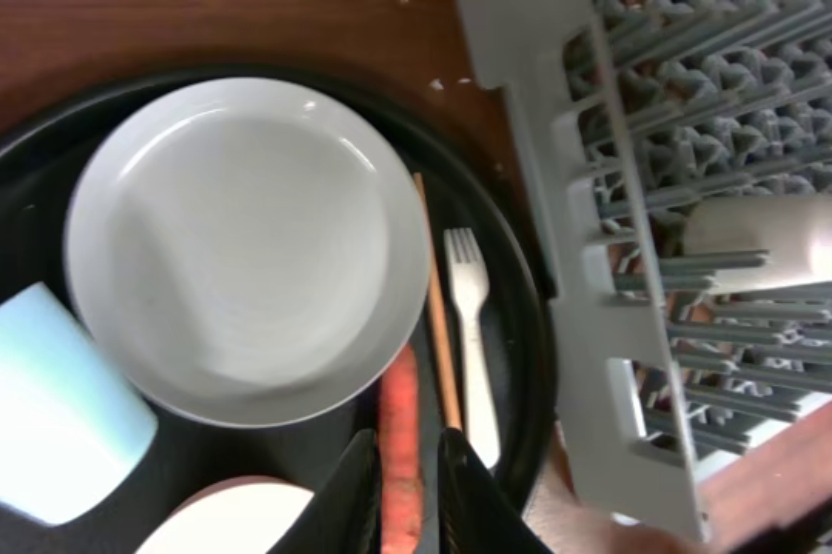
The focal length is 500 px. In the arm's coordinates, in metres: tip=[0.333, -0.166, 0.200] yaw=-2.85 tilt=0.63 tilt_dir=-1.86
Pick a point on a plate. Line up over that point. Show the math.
Plate: pixel (247, 251)
Where the gripper would land: (277, 355)
Error right in the picture ≈ -0.018 m
Error up in the picture ≈ 0.058 m
Picture right, in the arm's axes = (cos(yaw), sin(yaw)) = (cos(-2.85), sin(-2.85)) = (-0.958, -0.287)
Picture up, in the arm's axes = (-sin(yaw), cos(yaw)) = (0.287, -0.958)
Move = error right · picture right + error up · picture up = -0.018 · (-0.958, -0.287) + 0.058 · (0.287, -0.958) = (0.034, -0.050) m
Target = tip + move = (0.333, -0.166) + (0.034, -0.050) = (0.367, -0.216) m
Length of the move = √(0.034² + (-0.050)²) = 0.060 m
Lined up before moving (within 0.02 m)? 0.060 ≥ 0.02, so no
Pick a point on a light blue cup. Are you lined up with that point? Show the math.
Light blue cup: pixel (37, 423)
Where the gripper would land: (277, 355)
Error right in the picture ≈ -0.098 m
Error up in the picture ≈ -0.019 m
Picture right, in the arm's axes = (cos(yaw), sin(yaw)) = (cos(-2.85), sin(-2.85)) = (-0.958, -0.287)
Picture up, in the arm's axes = (-sin(yaw), cos(yaw)) = (0.287, -0.958)
Move = error right · picture right + error up · picture up = -0.098 · (-0.958, -0.287) + (-0.019) · (0.287, -0.958) = (0.088, 0.046) m
Target = tip + move = (0.333, -0.166) + (0.088, 0.046) = (0.421, -0.120) m
Length of the move = √(0.088² + 0.046²) = 0.099 m
Lined up (within 0.02 m)? 0.099 ≥ 0.02, so no
